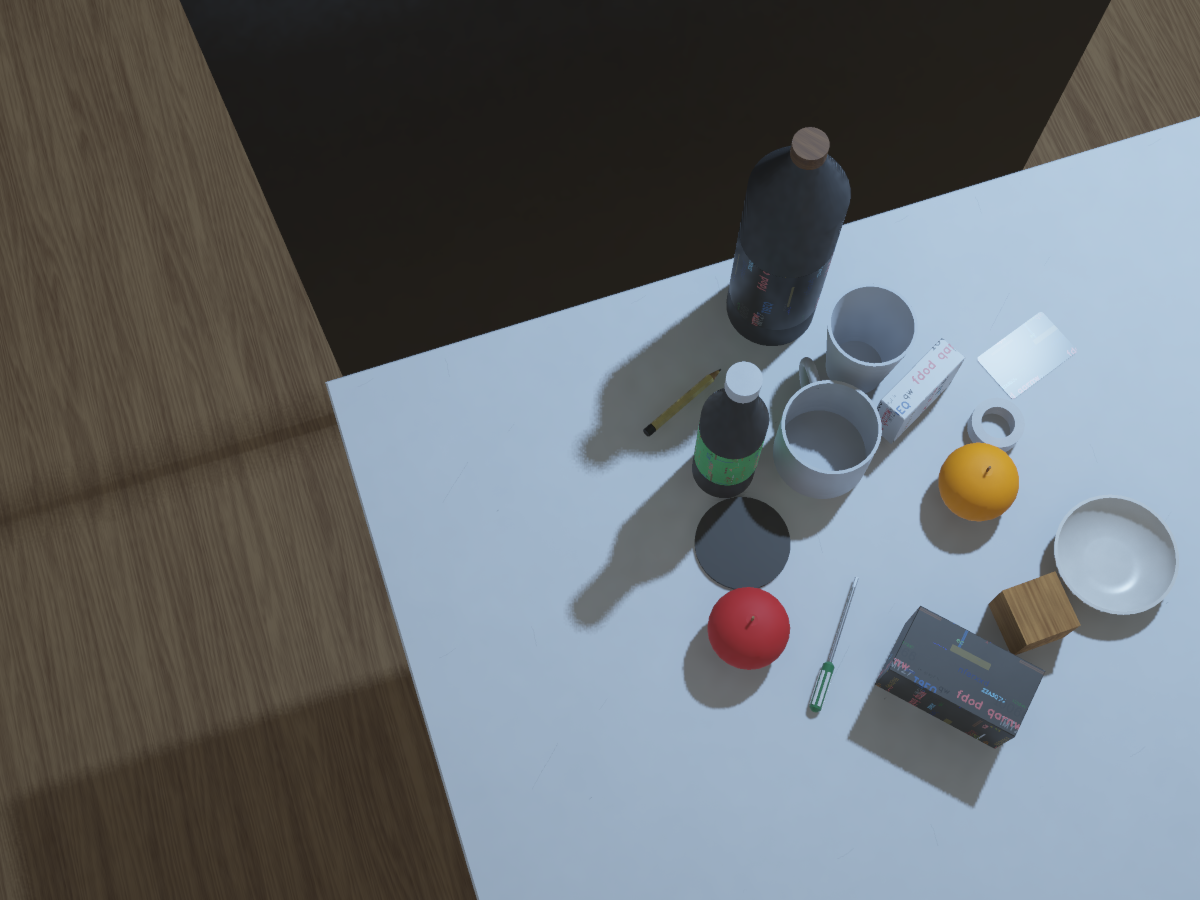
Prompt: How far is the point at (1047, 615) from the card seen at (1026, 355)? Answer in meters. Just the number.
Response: 0.28

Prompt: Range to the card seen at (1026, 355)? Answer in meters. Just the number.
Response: 1.49

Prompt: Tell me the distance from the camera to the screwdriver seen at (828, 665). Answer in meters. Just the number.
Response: 1.38

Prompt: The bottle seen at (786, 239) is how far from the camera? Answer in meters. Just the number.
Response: 1.28

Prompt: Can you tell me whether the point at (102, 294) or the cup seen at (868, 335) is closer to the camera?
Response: cup seen at (868, 335)

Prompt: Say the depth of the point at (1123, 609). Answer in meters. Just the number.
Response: 1.39

